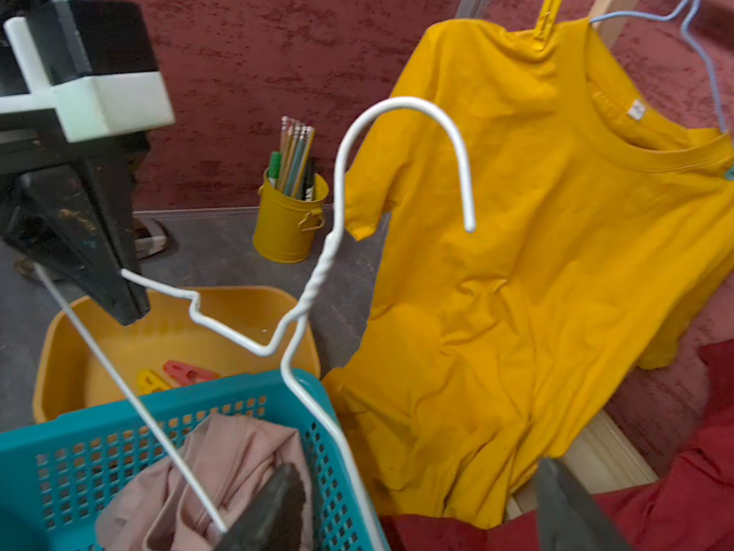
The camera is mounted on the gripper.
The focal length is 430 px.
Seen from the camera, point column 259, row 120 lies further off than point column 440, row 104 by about 30.9 cm.
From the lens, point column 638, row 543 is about 38.4 cm away.
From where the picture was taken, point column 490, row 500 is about 44.9 cm away.
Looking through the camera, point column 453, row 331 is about 57.0 cm away.
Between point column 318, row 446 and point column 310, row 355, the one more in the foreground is point column 318, row 446.
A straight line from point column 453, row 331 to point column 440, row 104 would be 27.6 cm long.
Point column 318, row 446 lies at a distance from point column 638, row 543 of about 30.2 cm.
